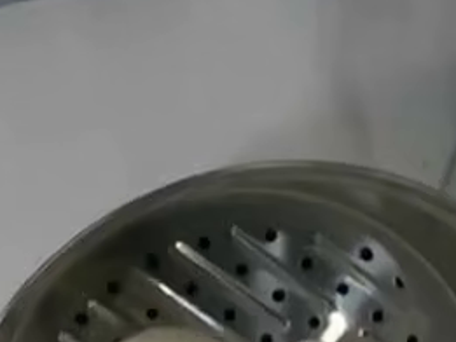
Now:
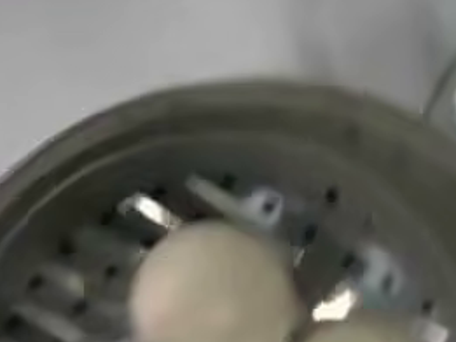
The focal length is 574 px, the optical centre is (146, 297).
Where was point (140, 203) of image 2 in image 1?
[186, 250]
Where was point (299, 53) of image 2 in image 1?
[334, 100]
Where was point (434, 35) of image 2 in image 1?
out of view
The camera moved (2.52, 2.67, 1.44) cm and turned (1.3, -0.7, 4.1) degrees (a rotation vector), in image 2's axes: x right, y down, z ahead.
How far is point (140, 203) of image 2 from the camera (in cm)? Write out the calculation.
Match in image 1: (186, 250)
Lens distortion: small
With the camera's turn undone = (186, 250) rotated by (-1.3, 0.7, -4.1) degrees = (190, 260)
Parallax in y = 260 − 203 = 57 px
Pixels from centre = 260 − 297 = -37 px
Depth = (focal length × move down − pixels from centre × move ahead) ÷ parallax = (574 × 2.67 − (-37) × 1.44) ÷ 57 = (1532.58 − (-53.28)) ÷ 57 = 1585.86 ÷ 57 = 27.8 cm
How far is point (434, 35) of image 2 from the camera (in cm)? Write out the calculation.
Match in image 1: out of view, so can't triangulate
Depth by eye ≈ 44.2 cm
